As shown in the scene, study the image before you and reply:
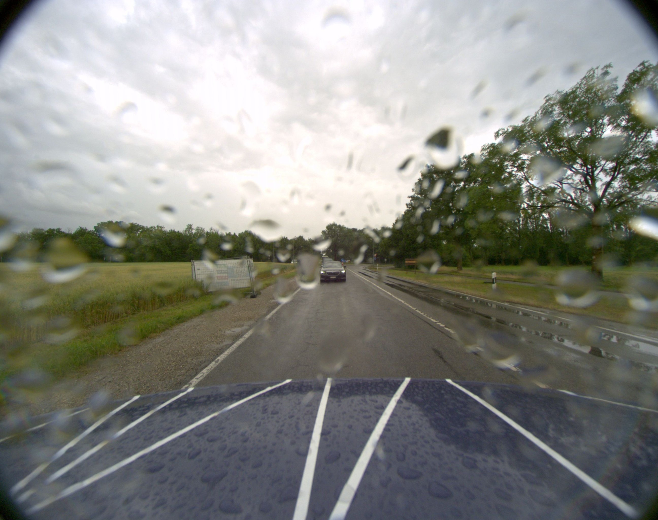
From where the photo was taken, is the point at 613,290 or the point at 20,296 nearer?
the point at 20,296

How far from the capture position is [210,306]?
9.37 m

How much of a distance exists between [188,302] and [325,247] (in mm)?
55900

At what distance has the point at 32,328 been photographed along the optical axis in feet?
17.7

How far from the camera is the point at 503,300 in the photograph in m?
9.72

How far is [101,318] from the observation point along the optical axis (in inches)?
275

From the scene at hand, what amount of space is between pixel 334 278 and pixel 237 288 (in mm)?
6275

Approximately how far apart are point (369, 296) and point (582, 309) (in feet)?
25.2

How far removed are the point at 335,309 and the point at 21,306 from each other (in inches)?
322

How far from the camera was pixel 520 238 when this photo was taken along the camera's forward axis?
77.8 metres

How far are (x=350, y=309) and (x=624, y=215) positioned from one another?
22083 millimetres

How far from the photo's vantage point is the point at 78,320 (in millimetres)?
6319

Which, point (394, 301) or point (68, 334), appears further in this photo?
point (394, 301)

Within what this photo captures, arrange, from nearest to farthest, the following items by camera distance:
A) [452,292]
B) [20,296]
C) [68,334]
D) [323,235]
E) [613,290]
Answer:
[68,334]
[20,296]
[452,292]
[613,290]
[323,235]

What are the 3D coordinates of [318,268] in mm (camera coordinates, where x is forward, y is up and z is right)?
(40011, -1023, -1943)

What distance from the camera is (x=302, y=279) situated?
2128cm

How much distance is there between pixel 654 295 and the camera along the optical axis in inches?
433

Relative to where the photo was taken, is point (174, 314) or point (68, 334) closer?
point (68, 334)

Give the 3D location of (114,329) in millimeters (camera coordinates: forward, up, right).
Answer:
(6826, -1976, -6377)

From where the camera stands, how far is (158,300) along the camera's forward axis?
9.27m

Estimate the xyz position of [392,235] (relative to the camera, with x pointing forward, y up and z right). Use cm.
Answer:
(4089, 474, 1095)

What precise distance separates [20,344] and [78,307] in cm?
136

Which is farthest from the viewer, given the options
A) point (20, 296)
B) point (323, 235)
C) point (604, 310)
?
point (323, 235)
